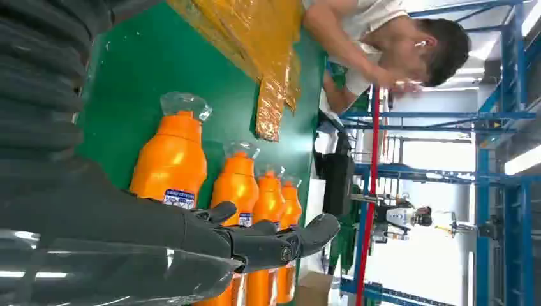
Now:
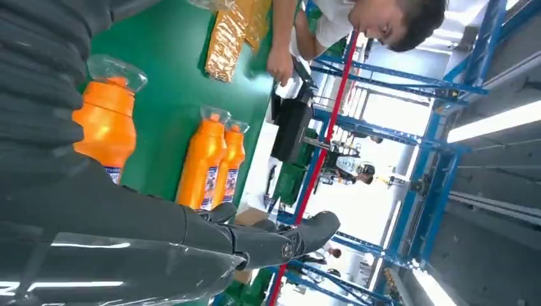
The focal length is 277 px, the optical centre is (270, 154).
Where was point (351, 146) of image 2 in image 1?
[397, 197]
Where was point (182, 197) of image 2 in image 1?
hidden
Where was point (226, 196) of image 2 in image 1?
hidden
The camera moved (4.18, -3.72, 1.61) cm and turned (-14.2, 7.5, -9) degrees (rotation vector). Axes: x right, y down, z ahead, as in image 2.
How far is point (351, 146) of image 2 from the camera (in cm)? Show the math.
Match in image 1: (397, 197)
Lens distortion: small
Without the rotation = (397, 197) rotated by (14.2, -7.5, 9) degrees = (351, 143)
Parallax in y = 143 − 146 = -3 px, too small to triangulate
Depth ≈ 450.7 cm
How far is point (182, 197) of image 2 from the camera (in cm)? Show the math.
Match in image 1: hidden, so can't triangulate
Depth ≈ 55.6 cm
